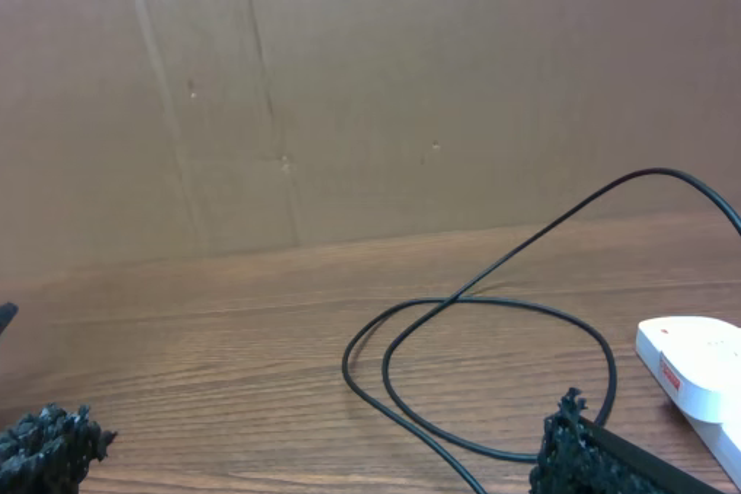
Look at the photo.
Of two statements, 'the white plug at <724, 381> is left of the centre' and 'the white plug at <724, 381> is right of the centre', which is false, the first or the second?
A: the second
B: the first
B

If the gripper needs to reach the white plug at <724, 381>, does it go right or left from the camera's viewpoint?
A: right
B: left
A

